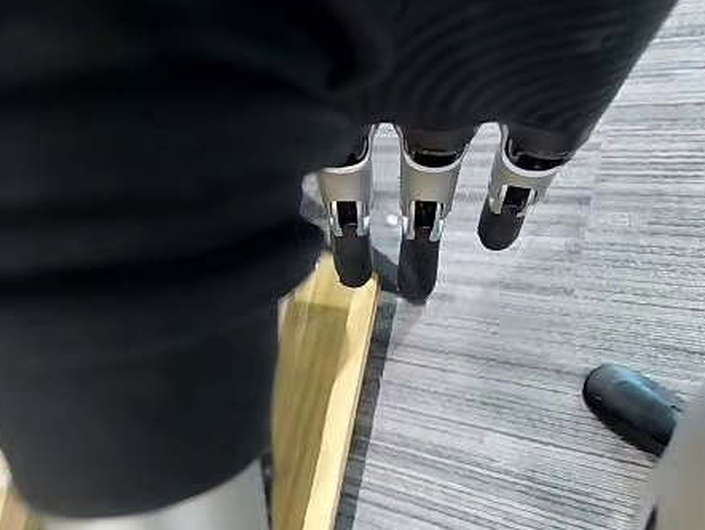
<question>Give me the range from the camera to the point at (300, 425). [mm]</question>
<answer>547 mm</answer>
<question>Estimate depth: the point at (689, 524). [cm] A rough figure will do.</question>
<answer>14 cm</answer>
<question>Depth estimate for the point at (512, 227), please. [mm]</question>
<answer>157 mm</answer>
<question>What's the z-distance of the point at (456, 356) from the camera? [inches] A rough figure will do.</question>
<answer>23 in</answer>
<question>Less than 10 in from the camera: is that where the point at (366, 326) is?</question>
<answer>no</answer>
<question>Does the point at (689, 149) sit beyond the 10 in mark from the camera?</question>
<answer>yes</answer>
